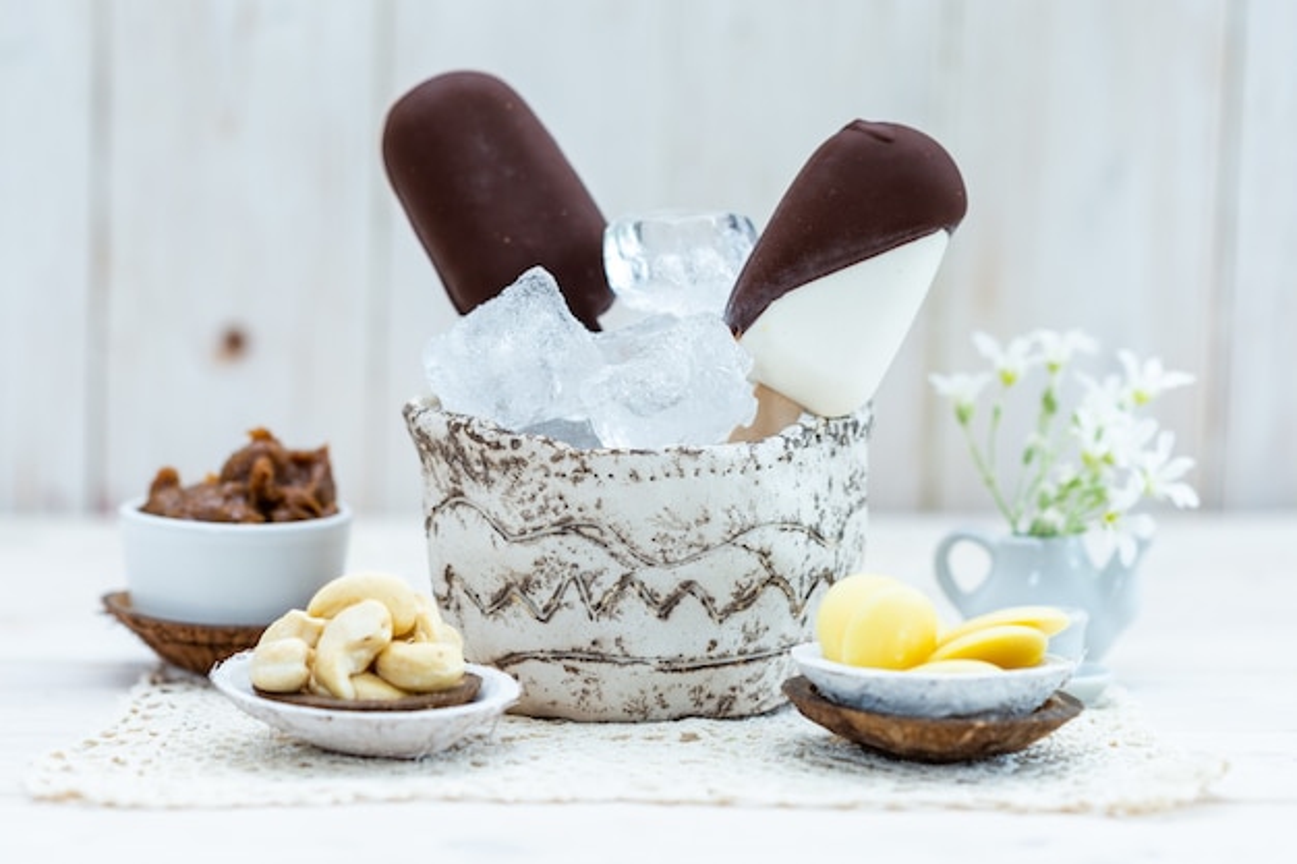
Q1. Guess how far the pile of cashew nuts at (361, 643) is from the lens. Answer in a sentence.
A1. From the lens, the pile of cashew nuts at (361, 643) is about 81.4 centimeters away.

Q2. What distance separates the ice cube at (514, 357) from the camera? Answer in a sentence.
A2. Relative to the camera, the ice cube at (514, 357) sits at a depth of 88.5 centimeters.

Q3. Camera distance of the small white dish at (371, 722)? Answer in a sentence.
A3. The camera sees the small white dish at (371, 722) at a depth of 80.6 centimeters.

